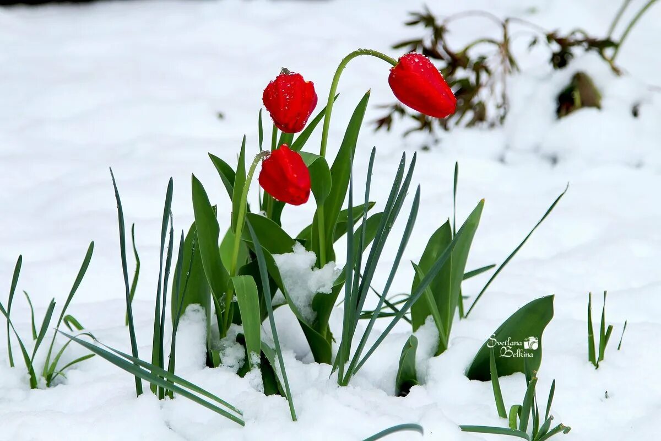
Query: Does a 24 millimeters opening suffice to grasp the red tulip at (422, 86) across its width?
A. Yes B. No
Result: B
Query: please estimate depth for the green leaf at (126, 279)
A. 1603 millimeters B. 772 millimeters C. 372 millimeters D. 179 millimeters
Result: B
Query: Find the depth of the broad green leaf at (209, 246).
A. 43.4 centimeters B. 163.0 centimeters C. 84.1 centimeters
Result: C
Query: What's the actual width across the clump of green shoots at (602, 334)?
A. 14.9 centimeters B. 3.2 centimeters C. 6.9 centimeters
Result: B
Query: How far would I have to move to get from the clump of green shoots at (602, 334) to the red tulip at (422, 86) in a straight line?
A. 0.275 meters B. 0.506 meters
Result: A
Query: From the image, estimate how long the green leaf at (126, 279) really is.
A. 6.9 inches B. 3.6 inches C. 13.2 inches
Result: A
